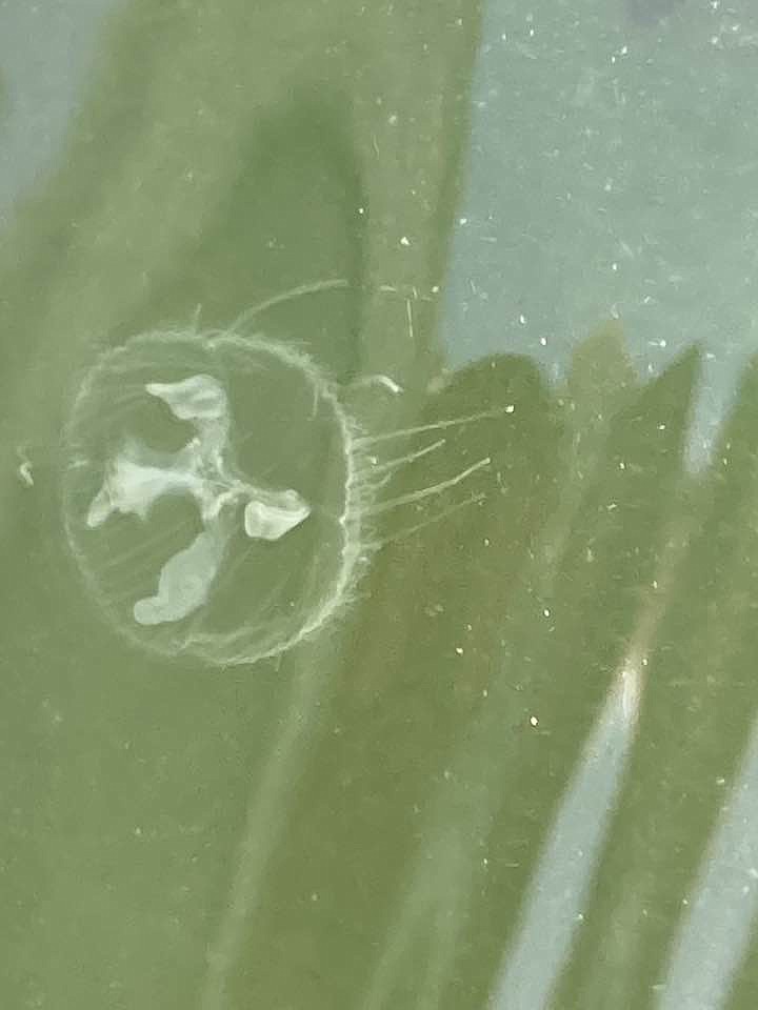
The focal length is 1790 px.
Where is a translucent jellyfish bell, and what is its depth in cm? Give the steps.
Position in the image: (234, 489)
Edge pixels: (63, 505), (486, 467)
Size in the image = sqrt((486 - 63)^2 + (505 - 467)^2) = 425 px
Physical size: about 2.7 cm
Distance from the camera = focal length * physical size / size in the image = 1790 * 2.7 / 425 = 11.4 cm
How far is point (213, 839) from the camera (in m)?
0.115
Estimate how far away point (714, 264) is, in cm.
11.2
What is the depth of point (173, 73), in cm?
11.1
